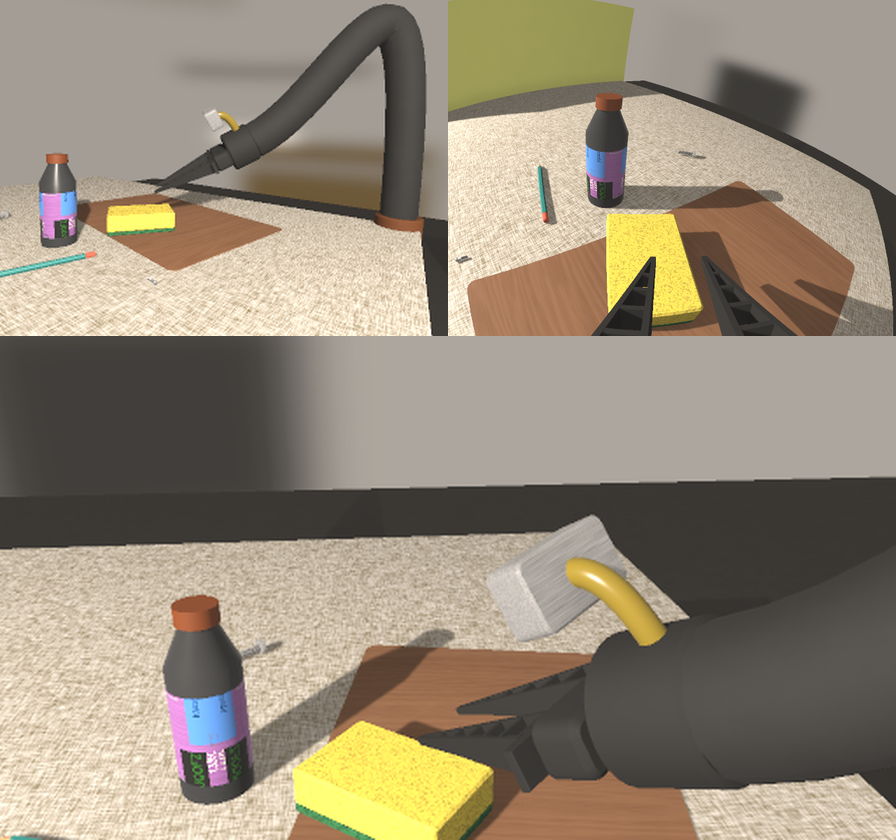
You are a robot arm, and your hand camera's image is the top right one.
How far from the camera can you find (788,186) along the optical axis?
16.17 inches

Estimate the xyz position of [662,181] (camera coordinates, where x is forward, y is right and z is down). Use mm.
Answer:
(350, -15, 22)

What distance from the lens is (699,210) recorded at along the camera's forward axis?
303mm

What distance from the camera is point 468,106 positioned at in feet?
1.65

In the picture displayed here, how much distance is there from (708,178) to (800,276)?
22.6 cm

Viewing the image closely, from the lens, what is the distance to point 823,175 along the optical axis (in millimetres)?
500

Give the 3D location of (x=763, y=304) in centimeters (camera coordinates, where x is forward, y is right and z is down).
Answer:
(18.4, 9.7, 14.4)

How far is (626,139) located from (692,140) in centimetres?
29.0

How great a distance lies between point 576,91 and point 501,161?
1.737 ft

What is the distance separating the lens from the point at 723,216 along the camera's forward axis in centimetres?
30.0

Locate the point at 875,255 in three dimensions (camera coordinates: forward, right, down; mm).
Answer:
(255, 377, 161)

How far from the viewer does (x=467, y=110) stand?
18.43 inches

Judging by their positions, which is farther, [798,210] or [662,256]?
[798,210]

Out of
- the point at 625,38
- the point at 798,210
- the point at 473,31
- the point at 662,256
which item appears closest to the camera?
the point at 662,256

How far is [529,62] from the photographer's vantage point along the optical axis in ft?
2.06

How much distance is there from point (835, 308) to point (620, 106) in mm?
355

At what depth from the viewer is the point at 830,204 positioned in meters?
0.38

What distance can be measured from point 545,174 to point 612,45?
0.82 metres

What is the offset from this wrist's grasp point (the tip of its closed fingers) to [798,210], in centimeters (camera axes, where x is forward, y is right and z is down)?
(19.7, 22.3, 1.1)

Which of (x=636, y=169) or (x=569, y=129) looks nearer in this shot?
(x=636, y=169)

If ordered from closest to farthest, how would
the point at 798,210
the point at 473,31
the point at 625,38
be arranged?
the point at 798,210 < the point at 473,31 < the point at 625,38

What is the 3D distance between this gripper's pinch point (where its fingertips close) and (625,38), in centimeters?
105.7

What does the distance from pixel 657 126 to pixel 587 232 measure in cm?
37.0

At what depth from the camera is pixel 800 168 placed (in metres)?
0.51

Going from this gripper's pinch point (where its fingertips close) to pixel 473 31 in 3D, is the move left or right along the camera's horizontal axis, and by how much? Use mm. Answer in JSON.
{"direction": "left", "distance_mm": 655}
